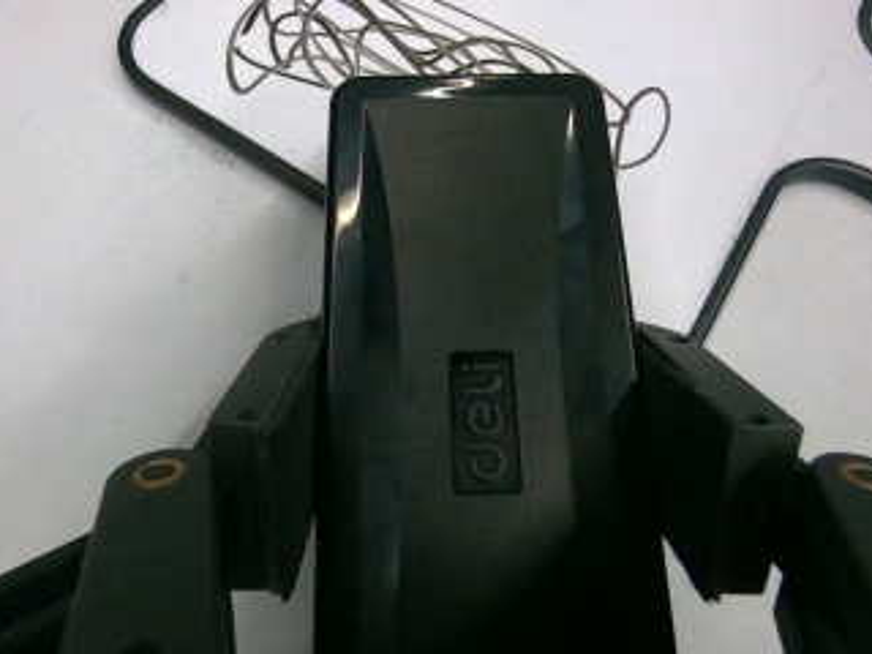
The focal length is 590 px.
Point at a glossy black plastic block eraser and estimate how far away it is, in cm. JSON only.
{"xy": [491, 554], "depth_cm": 7.2}
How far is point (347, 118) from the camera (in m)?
0.091
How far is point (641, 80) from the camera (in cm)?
15.6
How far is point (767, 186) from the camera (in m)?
0.145
